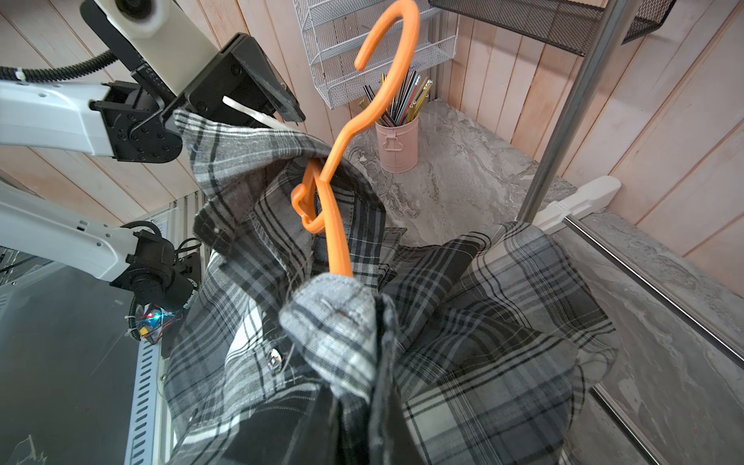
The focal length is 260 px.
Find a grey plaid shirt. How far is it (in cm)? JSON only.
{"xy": [507, 312], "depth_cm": 24.6}
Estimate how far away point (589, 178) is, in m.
0.500
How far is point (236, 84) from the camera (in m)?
0.195
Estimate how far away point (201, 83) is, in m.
0.179
